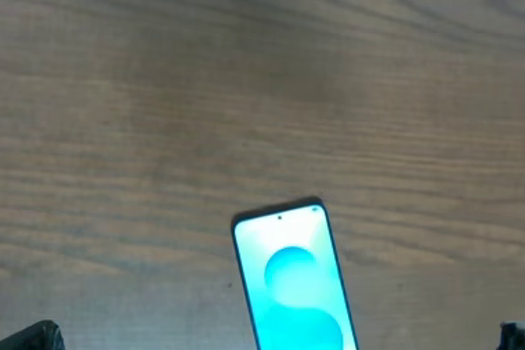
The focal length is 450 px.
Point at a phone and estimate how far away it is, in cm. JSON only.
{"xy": [283, 242], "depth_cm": 33.9}
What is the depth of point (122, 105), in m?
0.33
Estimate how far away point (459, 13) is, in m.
0.41
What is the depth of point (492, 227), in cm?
39.4
